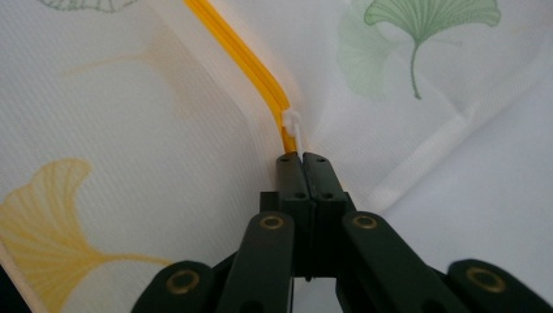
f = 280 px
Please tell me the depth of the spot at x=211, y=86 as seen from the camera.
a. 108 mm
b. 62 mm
a
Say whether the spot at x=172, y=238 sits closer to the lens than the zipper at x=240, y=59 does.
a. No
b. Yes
b
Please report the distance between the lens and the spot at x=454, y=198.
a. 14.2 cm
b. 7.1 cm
a
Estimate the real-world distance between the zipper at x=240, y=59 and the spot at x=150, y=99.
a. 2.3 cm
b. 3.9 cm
b
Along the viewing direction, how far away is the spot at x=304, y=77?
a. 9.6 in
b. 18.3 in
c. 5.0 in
c
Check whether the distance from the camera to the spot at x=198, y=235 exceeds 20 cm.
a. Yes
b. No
b
